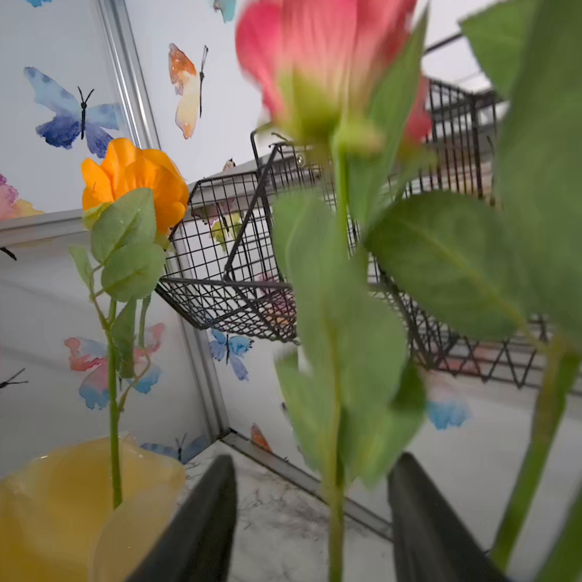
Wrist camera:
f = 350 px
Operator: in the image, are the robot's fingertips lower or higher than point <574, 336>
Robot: Lower.
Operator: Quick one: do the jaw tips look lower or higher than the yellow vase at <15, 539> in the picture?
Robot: Higher.
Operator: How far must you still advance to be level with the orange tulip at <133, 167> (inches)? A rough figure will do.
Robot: Roughly 8 in.
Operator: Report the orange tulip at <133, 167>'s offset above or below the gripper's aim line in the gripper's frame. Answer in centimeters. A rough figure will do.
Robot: Up: 4 cm.
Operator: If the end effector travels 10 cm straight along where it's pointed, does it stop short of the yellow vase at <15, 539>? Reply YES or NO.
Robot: NO.
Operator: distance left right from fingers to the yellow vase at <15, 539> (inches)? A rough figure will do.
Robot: Left: 7 in.
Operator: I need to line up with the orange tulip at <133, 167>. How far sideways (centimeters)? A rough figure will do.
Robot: Left: 13 cm.
